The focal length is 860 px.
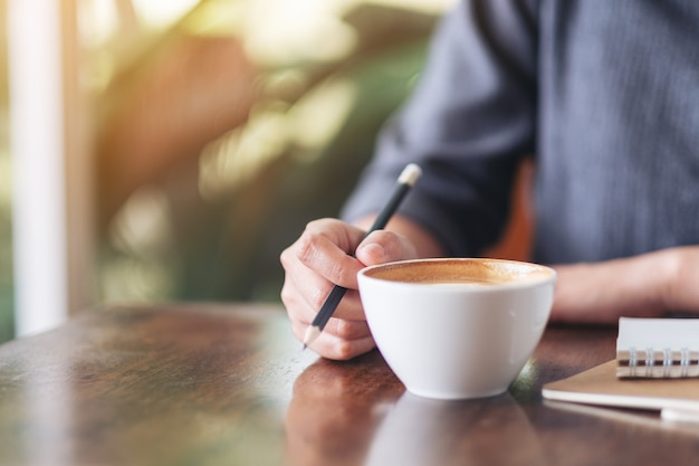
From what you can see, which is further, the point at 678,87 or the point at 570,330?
the point at 678,87

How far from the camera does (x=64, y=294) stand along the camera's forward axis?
89.5 inches

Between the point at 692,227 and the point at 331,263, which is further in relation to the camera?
the point at 692,227

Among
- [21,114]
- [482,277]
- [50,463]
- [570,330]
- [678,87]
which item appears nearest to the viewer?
[50,463]

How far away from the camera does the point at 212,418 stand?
0.60m

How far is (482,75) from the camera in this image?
1.35 meters

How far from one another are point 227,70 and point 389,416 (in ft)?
5.84

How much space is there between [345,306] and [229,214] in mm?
1583

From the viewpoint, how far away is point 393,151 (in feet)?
4.39

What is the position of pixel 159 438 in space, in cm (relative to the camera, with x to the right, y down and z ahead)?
(-13, 14, 56)

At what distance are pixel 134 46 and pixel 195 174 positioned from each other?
378 mm

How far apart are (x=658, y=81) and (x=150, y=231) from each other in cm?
150

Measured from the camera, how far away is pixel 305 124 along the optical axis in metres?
2.26

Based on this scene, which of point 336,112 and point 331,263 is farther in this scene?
point 336,112

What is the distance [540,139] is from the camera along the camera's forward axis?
54.9 inches

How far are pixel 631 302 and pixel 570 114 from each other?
427 mm

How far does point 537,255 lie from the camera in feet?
4.64

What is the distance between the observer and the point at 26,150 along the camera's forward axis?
221 cm

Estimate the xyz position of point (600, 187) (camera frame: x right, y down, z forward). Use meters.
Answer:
(0.37, -0.07, 1.28)

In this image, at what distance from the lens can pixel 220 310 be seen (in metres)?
1.06

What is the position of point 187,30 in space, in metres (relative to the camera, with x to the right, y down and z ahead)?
(-0.43, -0.53, 2.26)

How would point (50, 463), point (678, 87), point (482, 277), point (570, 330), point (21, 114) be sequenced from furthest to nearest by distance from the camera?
point (21, 114) → point (678, 87) → point (570, 330) → point (482, 277) → point (50, 463)

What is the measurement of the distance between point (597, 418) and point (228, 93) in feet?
5.88
